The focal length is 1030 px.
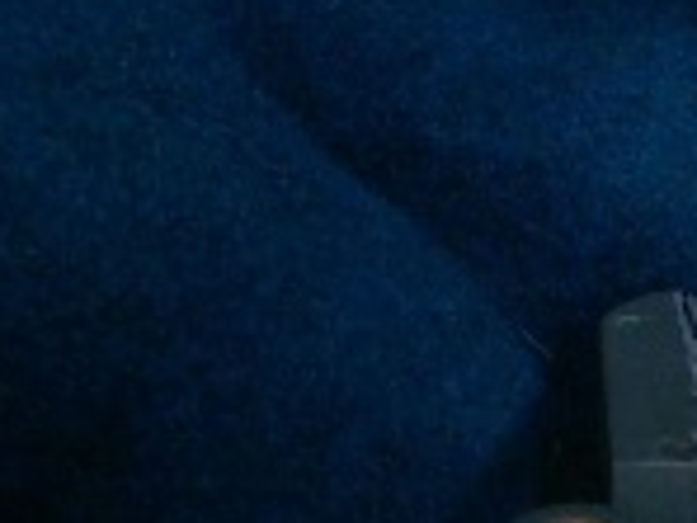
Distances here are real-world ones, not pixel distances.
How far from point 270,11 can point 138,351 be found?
0.037 metres

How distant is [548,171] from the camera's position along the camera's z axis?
9.9 cm

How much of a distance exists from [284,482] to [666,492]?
35 millimetres

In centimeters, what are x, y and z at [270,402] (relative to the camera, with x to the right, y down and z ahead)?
(-0.6, 1.3, 9.4)

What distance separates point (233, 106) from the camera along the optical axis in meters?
0.105

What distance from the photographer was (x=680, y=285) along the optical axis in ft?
0.312

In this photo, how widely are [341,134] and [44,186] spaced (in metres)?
0.027

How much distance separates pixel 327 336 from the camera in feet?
0.312

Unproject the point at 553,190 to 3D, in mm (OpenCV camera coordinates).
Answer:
(20, -7, 99)

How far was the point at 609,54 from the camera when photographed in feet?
0.343

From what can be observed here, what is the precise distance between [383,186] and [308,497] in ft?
0.102

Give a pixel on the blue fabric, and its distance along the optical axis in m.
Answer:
(186, 176), 0.102 m

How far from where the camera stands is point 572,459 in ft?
0.293

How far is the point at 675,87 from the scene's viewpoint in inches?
4.00

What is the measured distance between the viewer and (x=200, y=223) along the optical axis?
0.327ft
